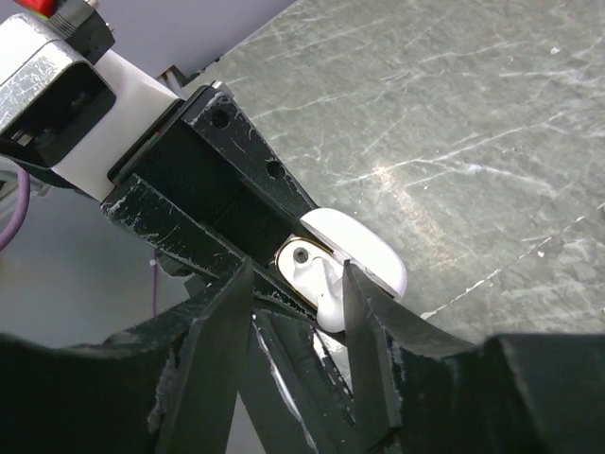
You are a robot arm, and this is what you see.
Prompt: I'd like the distance from the camera to the table at [454, 142]. In cm, please. Round it.
Response: 46cm or so.

Prompt: What is the depth value of the spot at [168, 29]? In cm, please. Round it.
Response: Roughly 57cm from the viewpoint.

Prompt: How far is the charging case at [364, 251] located from the table at [454, 142]? In cm, please. Round it.
Response: Roughly 36cm in a straight line.

Prompt: Estimate the camera's range to the earbud at [318, 284]. In cm, please. Round it.
Response: The depth is 16cm.

Prompt: Find the distance between the charging case at [364, 251] and the camera. In cm, please. Round it.
Response: The depth is 15cm.

